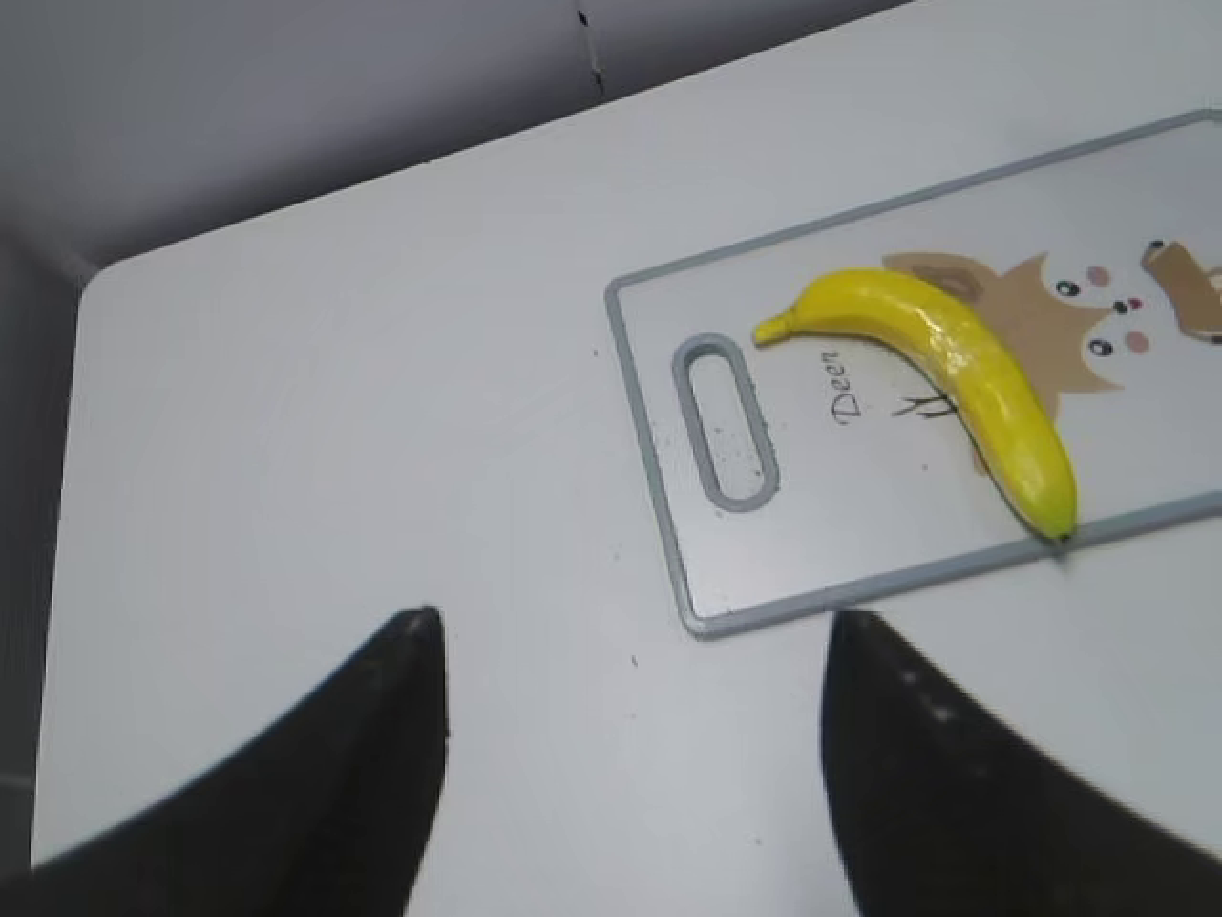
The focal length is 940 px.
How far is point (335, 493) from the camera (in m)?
0.53
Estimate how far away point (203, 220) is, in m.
0.69
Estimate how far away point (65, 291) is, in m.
0.69
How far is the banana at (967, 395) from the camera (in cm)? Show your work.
Physical span: about 15.5 cm
Edges: (808, 289), (1069, 464)
Apparent span = sqrt((1069 - 808)^2 + (464 - 289)^2) = 314 px
Distance = focal length * physical span / apparent span = 940 * 15.5 / 314 = 46.4 cm
